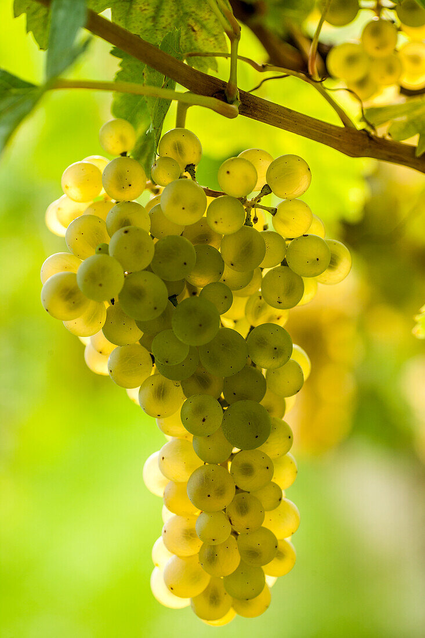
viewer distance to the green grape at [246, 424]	0.237 m.
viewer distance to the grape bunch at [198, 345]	0.233 m.
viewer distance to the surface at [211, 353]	0.239 m.
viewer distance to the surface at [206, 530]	0.243 m.
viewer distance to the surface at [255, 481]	0.246 m.
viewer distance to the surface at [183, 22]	0.274 m.
